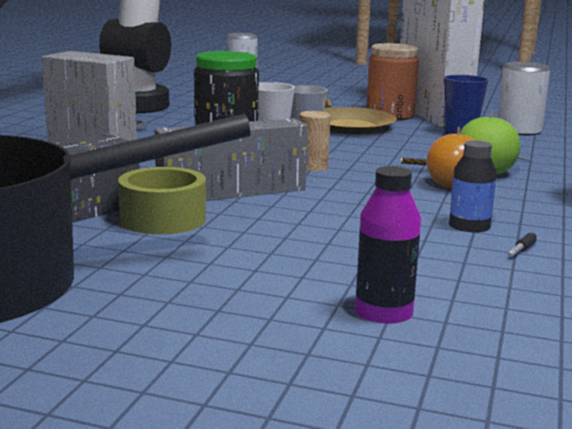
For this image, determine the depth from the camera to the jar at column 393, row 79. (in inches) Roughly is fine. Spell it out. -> Fifty-six inches.
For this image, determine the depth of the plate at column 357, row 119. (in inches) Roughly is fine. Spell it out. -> Fifty-six inches.
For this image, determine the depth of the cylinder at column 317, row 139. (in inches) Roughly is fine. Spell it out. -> Forty-four inches.
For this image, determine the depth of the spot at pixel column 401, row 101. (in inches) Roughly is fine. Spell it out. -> Fifty-six inches.
